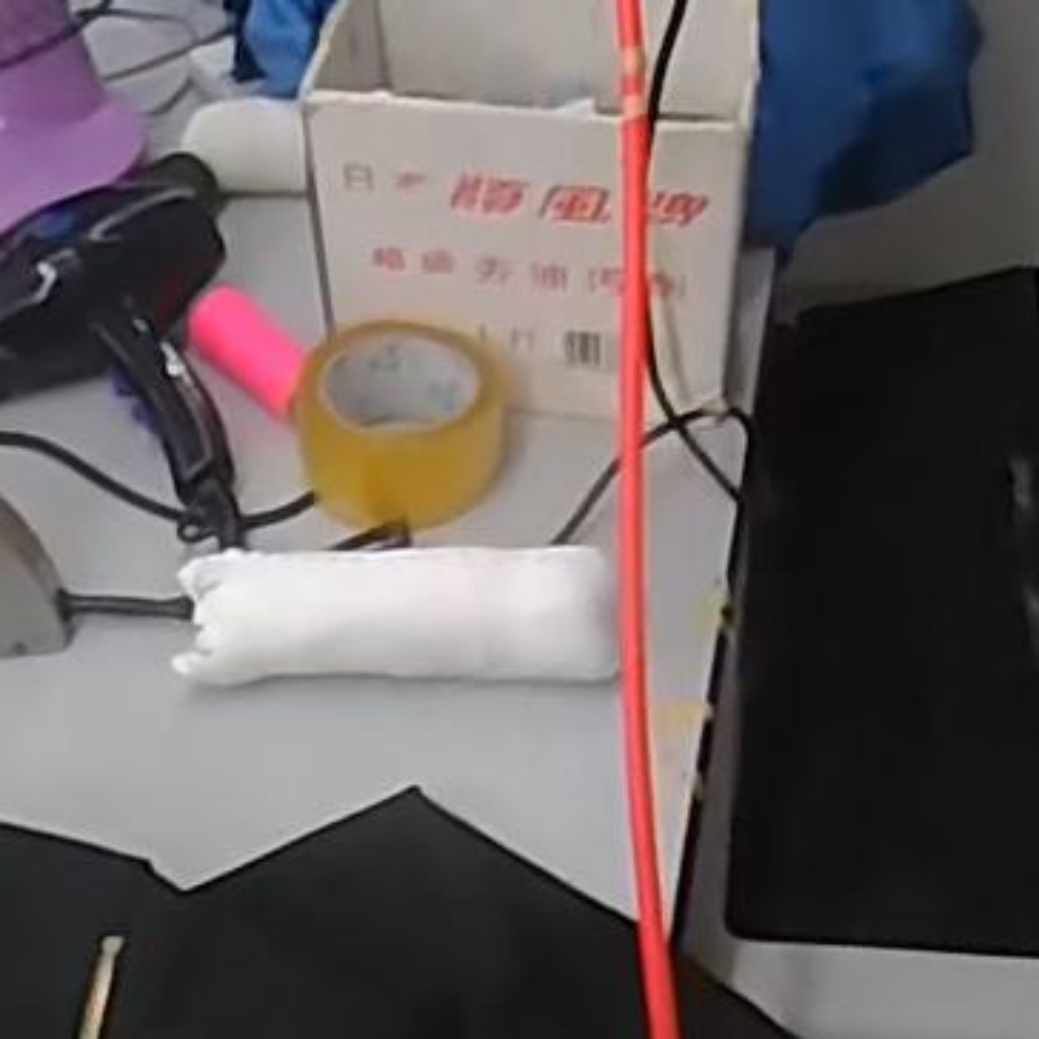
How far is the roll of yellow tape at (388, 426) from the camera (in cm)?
84.0
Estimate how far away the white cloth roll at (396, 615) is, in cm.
74.3
